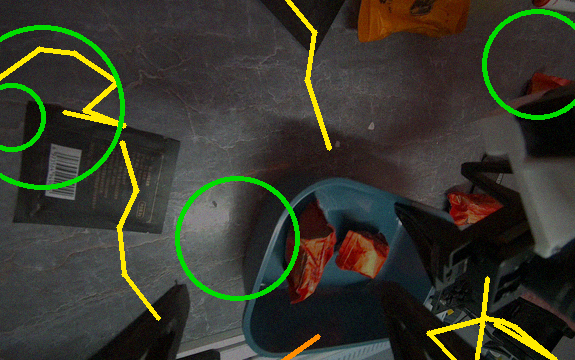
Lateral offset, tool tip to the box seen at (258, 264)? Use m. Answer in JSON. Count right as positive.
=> {"right_m": -0.020}
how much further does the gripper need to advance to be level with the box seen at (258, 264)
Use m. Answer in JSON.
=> {"value_m": 0.049}
